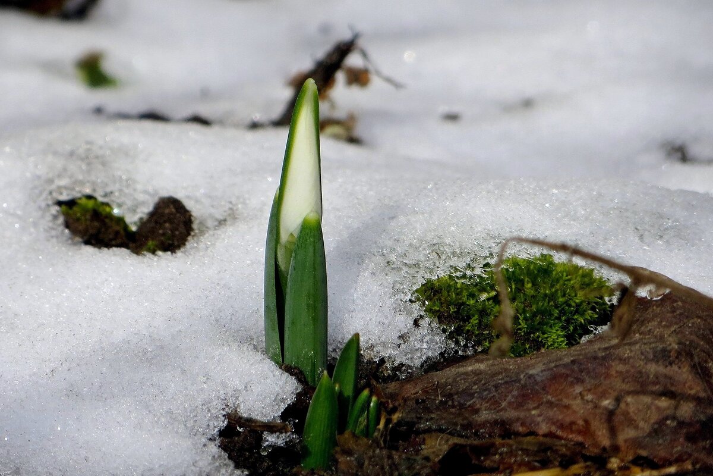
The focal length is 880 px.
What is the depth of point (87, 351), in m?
0.237
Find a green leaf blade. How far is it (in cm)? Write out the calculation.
Position in the image: (306, 301)
Edge pixels: (308, 382), (309, 213)
Span in the image = √((309 − 308)² + (382 − 213)²) = 169 px
Physical span ≈ 4.1 cm
Distance = focal length × physical span / span in the image = 880 × 4.1 / 169 = 21.3 cm
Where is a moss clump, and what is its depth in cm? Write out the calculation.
Position in the image: (532, 298)
Edge pixels: (417, 301), (608, 303)
Span in the image = √((608 − 417)² + (303 − 301)²) = 191 px
Physical span ≈ 5.5 cm
Distance = focal length × physical span / span in the image = 880 × 5.5 / 191 = 25.3 cm
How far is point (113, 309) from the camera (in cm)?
25.2
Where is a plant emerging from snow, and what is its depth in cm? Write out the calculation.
Position in the image: (310, 293)
Edge pixels: (304, 82), (327, 464)
Span in the image = √((327 − 304)² + (464 − 82)²) = 383 px
Physical span ≈ 9.2 cm
Distance = focal length × physical span / span in the image = 880 × 9.2 / 383 = 21.1 cm
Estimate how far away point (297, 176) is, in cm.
20.4
